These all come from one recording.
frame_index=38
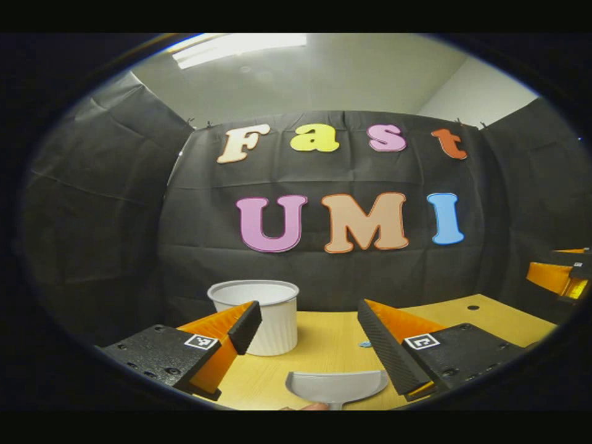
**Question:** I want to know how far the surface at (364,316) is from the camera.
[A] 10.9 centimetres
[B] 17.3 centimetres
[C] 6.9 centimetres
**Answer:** A

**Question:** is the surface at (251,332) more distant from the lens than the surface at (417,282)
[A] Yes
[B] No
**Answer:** B

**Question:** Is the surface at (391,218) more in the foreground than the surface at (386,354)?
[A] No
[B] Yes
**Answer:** A

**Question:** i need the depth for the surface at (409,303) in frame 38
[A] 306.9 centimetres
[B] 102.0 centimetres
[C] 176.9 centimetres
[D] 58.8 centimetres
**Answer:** D

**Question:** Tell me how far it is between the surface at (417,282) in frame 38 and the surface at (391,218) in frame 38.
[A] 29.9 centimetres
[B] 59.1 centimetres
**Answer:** A

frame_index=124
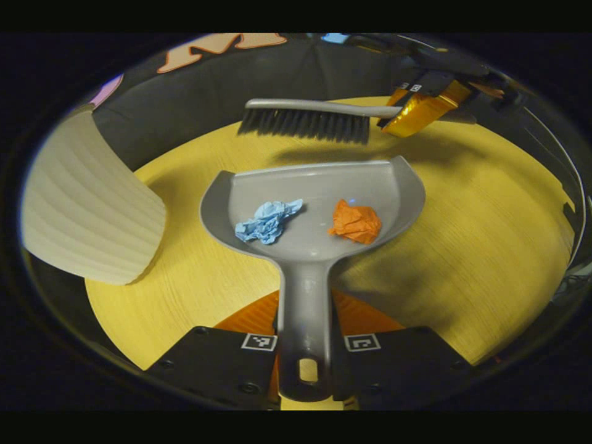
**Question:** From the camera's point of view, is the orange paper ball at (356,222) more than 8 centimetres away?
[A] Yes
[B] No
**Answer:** A

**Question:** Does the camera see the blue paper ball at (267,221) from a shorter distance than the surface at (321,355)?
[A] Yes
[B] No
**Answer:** B

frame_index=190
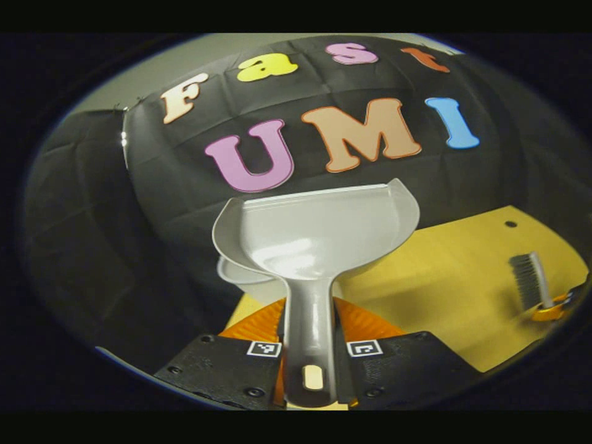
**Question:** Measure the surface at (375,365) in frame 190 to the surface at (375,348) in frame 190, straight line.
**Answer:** 1.2 centimetres

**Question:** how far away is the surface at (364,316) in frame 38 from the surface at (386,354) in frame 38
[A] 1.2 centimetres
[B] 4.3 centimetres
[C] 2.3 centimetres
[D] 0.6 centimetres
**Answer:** B

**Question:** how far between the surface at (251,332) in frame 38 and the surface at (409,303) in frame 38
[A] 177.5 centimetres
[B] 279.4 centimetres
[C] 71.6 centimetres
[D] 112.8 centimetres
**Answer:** C

